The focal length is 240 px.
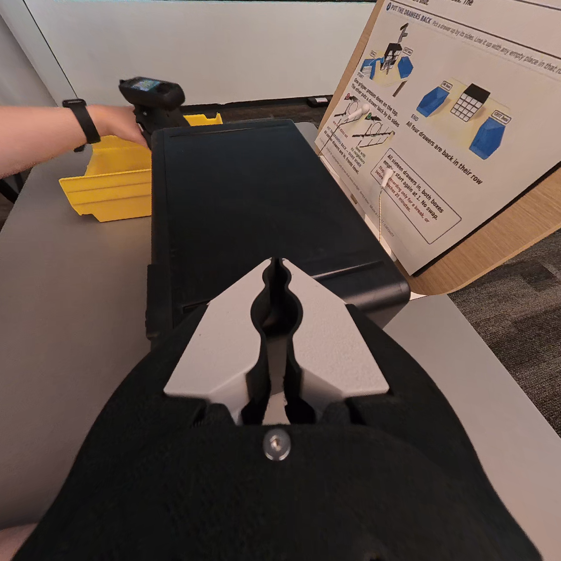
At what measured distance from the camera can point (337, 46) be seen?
2397 mm

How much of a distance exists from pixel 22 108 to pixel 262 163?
443 mm

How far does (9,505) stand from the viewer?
0.785 ft

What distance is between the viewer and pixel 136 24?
1.906 meters

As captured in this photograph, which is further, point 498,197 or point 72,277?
point 72,277

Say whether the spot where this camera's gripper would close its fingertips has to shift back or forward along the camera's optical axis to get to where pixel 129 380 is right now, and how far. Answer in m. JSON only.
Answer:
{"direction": "back", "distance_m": 0.086}

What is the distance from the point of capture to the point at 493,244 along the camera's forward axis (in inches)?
7.58

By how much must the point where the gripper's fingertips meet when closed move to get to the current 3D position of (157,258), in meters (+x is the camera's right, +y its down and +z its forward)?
(-0.081, -0.002, 0.004)

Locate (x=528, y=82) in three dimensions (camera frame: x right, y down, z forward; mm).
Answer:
(180, -144, 171)

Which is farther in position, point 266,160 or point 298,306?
point 266,160

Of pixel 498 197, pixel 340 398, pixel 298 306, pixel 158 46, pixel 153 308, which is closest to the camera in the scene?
pixel 340 398

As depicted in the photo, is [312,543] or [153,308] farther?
[153,308]

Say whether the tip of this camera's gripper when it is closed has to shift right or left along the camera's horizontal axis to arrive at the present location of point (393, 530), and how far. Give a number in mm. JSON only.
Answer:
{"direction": "right", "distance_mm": 21}

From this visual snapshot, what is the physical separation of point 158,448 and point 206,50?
3048mm

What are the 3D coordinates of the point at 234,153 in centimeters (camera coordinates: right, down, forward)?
(-4.5, -12.5, 23.2)

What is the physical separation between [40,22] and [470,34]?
3044mm

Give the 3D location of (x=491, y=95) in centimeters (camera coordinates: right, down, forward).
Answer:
(17.0, -14.9, 19.0)

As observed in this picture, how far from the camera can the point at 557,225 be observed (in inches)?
6.43

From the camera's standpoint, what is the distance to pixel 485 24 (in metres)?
0.193

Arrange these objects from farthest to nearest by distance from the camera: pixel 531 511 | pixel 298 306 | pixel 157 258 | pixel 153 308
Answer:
pixel 531 511
pixel 157 258
pixel 153 308
pixel 298 306

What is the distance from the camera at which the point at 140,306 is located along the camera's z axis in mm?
371

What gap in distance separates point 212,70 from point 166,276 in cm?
296.9

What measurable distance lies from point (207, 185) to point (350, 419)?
0.658 feet

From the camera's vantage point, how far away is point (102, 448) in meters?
0.053

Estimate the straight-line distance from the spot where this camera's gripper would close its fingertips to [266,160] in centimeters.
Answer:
12.7

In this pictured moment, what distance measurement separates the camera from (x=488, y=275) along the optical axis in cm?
134.3

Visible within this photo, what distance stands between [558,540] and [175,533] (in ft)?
1.396
